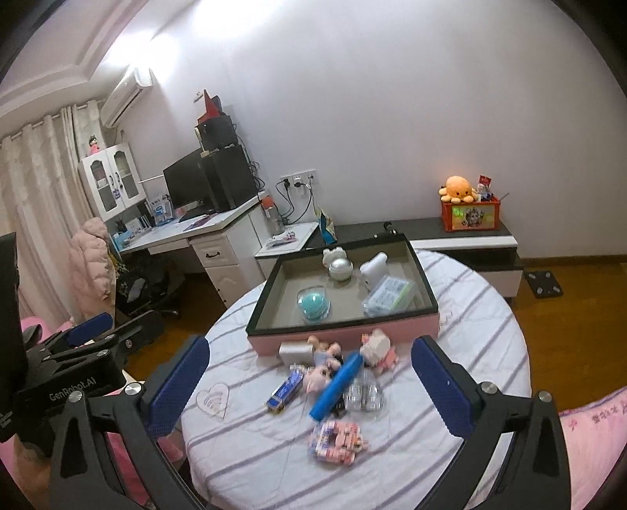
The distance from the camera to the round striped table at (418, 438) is 19.2 cm.
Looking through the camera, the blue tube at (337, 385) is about 25.9 cm away.
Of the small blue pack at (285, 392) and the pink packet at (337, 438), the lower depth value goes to the pink packet.
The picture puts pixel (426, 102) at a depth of 94.8 cm.
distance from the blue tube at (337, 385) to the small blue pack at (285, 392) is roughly 7.4 cm
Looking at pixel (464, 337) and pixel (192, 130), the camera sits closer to pixel (464, 337).
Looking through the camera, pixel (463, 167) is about 107.2 cm away.
